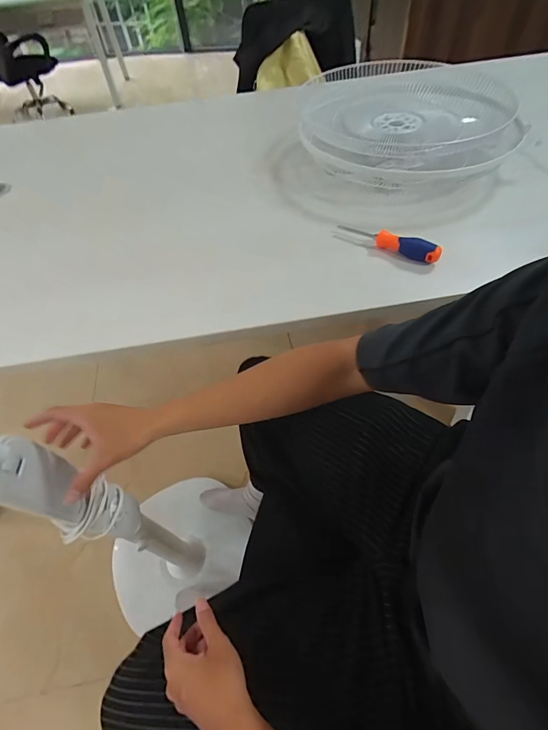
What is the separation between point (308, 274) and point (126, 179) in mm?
1006

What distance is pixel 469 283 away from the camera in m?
0.577

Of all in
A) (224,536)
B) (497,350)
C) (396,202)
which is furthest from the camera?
(224,536)

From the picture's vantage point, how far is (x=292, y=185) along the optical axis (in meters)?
0.779

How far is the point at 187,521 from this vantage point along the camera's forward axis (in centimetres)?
104.7

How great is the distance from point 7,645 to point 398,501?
1153mm

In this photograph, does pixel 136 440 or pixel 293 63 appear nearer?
pixel 136 440

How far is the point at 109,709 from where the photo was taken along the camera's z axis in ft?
1.444

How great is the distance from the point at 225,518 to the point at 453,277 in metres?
0.883

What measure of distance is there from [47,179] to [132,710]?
4.905 feet

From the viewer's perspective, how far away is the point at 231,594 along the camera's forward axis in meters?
0.521

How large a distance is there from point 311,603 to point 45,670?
0.966 meters

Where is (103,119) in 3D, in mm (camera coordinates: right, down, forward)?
(-538, -775, 1135)

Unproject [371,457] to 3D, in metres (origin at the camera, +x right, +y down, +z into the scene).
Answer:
(0.146, 0.139, 0.543)

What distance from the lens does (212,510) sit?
1.073 m

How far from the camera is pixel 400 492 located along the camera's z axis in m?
0.492

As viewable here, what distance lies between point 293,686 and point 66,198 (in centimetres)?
163.6

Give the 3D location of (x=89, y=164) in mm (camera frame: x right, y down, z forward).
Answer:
(-644, -700, 1255)

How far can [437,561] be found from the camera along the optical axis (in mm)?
411

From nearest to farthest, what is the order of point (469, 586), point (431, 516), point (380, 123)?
point (469, 586) < point (431, 516) < point (380, 123)

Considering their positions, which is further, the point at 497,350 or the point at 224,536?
the point at 224,536

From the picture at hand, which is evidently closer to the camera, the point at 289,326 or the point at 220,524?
the point at 289,326

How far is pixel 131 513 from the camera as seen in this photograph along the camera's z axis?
689 mm
